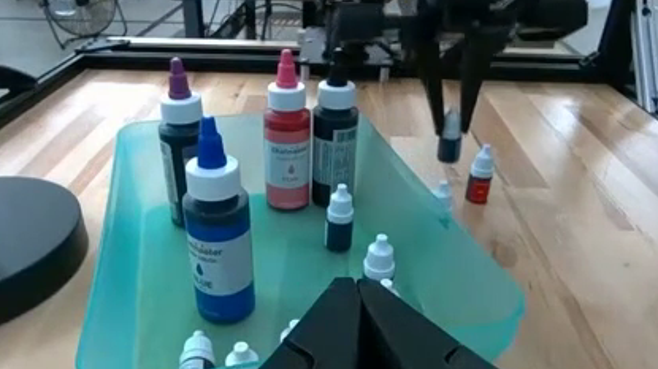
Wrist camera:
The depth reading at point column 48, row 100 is 612 mm.
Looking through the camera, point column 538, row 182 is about 461 mm away.
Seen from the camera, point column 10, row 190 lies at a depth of 367 mm.
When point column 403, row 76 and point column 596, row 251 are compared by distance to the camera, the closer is point column 596, row 251.
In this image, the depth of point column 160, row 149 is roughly 361 mm.
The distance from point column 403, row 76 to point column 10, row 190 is 511 mm.
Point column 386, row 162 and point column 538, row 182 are 185 mm apart.
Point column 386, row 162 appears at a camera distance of 349 mm.
